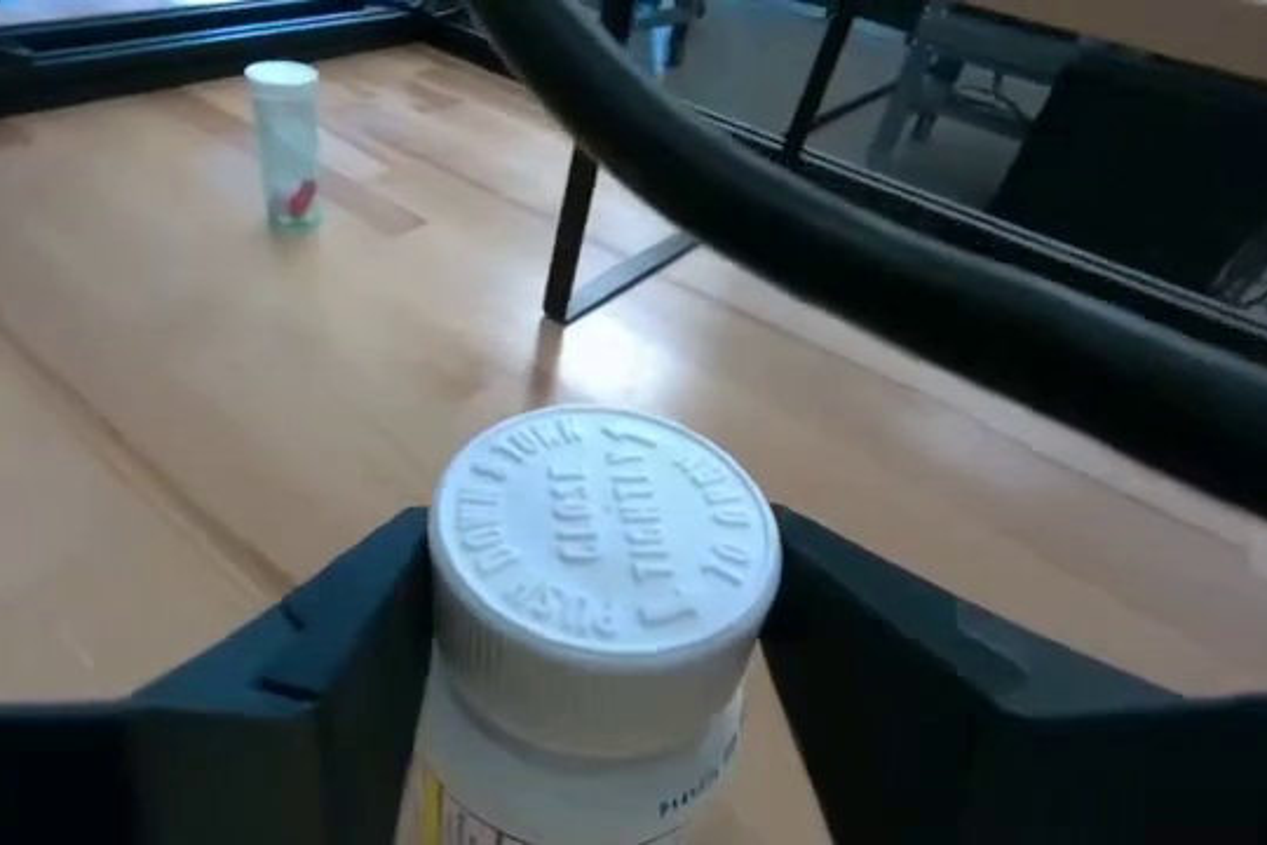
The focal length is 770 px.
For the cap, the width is four centimetres.
